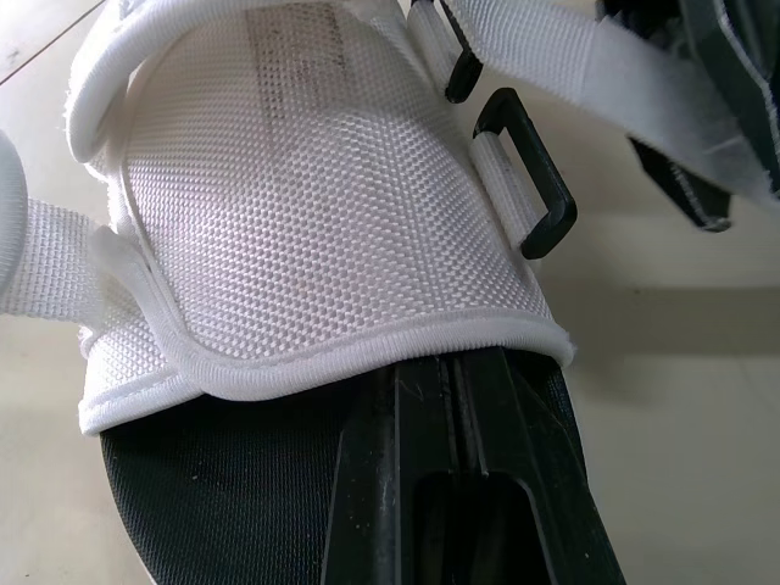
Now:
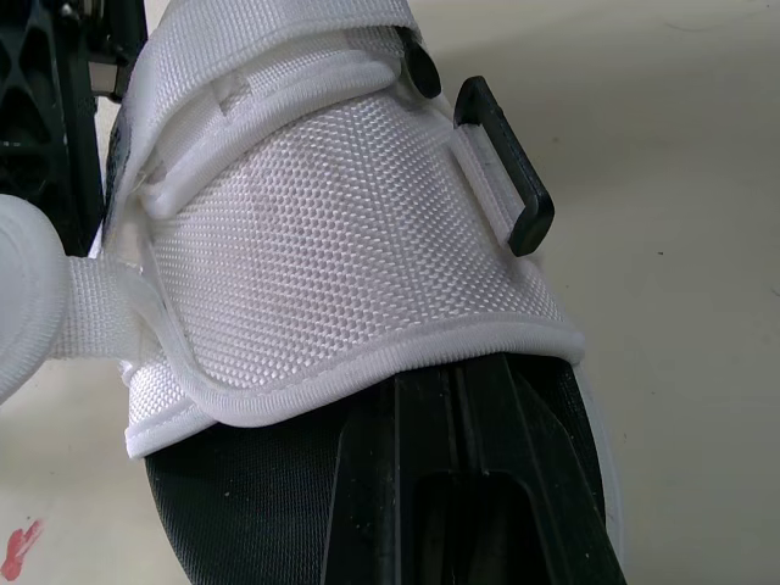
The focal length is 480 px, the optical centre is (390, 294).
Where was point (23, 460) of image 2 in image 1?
out of view
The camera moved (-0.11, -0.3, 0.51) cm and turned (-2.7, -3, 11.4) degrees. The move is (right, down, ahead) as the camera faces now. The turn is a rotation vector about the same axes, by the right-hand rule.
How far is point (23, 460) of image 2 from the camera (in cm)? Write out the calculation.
Match in image 1: out of view, so can't triangulate
Depth by eye ≈ 16.0 cm
